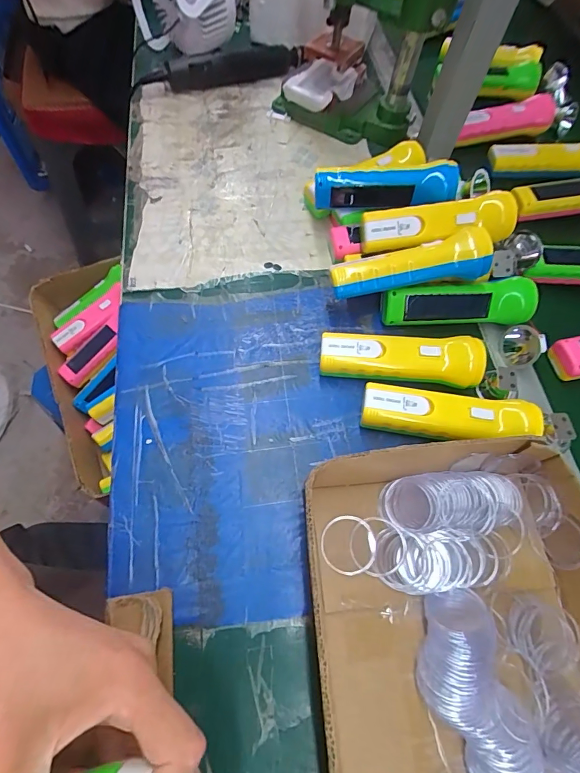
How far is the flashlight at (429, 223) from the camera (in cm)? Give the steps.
Edge pixels: (360, 229), (518, 215)
Actual span ≈ 17.0 cm
Span in pixels = √((518 − 360)² + (229 − 215)²) = 159 px
Focal length ≈ 410 px
Distance from the camera = focal length × actual span / span in pixels = 410 × 17.0 / 159 = 43.8 cm
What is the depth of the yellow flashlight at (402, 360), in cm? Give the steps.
Edge pixels: (319, 357), (487, 362)
Actual span ≈ 16.9 cm
Span in pixels = √((487 − 319)² + (362 − 357)²) = 168 px
Distance from the camera = focal length × actual span / span in pixels = 410 × 16.9 / 168 = 41.2 cm
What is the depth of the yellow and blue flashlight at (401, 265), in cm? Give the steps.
Edge pixels: (333, 292), (493, 247)
Actual span ≈ 16.8 cm
Span in pixels = √((493 − 333)² + (292 − 247)²) = 166 px
Distance from the camera = focal length × actual span / span in pixels = 410 × 16.8 / 166 = 41.5 cm
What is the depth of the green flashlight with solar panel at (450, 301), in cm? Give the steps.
Edge pixels: (381, 314), (539, 298)
Actual span ≈ 17.1 cm
Span in pixels = √((539 − 381)² + (314 − 298)²) = 159 px
Distance from the camera = focal length × actual span / span in pixels = 410 × 17.1 / 159 = 44.1 cm
